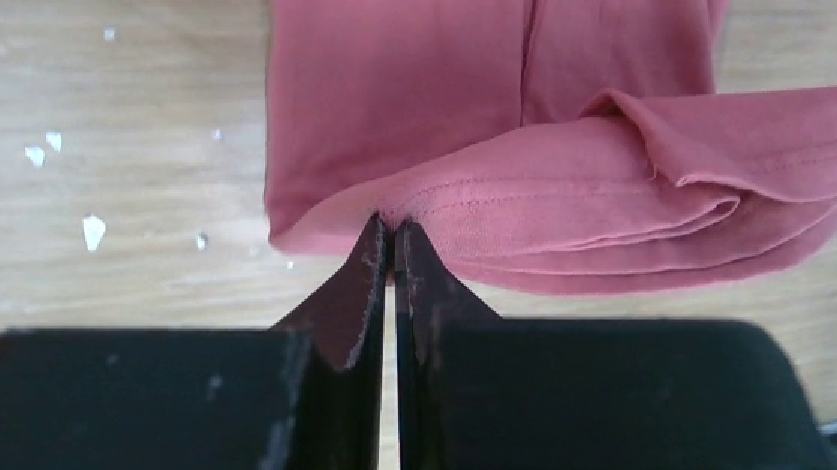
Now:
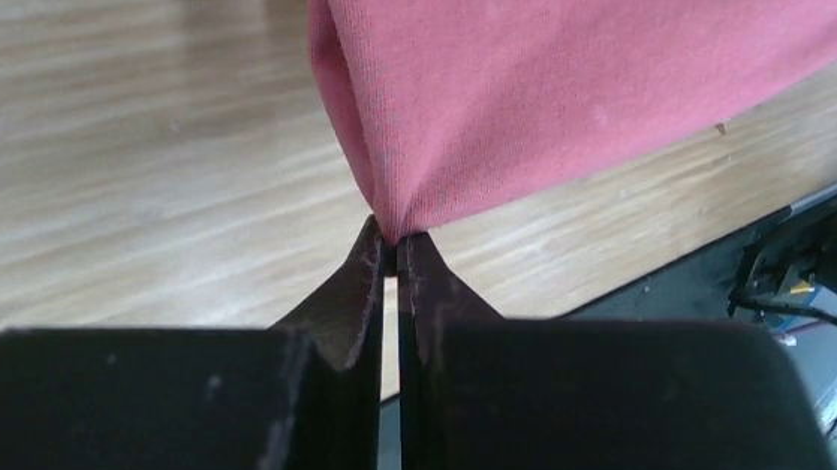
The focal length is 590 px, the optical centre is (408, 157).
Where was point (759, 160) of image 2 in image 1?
hidden
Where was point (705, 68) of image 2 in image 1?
hidden
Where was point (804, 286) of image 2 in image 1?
out of view
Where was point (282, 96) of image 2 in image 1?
hidden
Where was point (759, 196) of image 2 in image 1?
hidden
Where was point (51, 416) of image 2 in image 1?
on the gripper
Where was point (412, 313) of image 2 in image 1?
on the gripper
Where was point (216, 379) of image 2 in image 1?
on the gripper
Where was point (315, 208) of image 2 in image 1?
hidden
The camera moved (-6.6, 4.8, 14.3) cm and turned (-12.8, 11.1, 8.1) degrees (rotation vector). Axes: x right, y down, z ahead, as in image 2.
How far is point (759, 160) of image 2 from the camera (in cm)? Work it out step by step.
In image 1: hidden, so can't triangulate
Depth by eye ≈ 33.9 cm
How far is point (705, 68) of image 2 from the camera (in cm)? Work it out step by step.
In image 1: hidden, so can't triangulate
Depth by eye ≈ 20.5 cm
